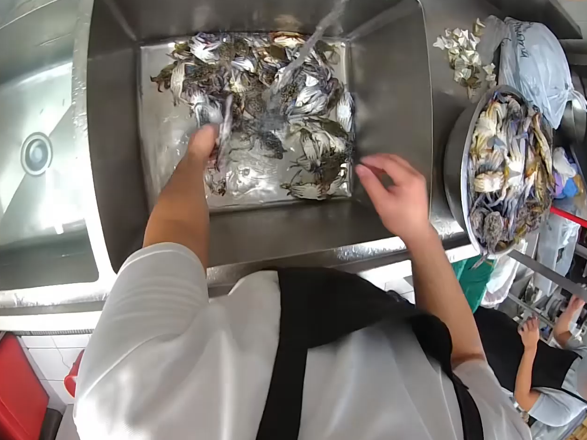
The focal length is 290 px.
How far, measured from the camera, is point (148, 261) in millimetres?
265

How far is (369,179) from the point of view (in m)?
0.380

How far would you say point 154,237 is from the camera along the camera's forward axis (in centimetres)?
34.0

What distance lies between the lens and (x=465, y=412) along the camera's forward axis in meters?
0.170

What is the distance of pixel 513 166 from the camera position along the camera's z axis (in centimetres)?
36.9

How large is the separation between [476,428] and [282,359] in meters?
0.179

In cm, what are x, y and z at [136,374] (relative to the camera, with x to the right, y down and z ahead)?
(-9.3, 9.0, 13.3)

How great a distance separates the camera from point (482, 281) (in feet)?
4.234

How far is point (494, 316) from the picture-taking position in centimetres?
120.1

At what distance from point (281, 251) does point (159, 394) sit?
2.619 ft

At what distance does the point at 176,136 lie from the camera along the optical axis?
27.09 inches

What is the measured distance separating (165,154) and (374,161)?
21.94 inches

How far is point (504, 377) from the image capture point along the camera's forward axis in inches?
37.32

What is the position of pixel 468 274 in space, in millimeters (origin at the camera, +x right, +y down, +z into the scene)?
(924, 278, 1297)

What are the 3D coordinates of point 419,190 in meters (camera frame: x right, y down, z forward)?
(0.168, -0.041, 0.355)
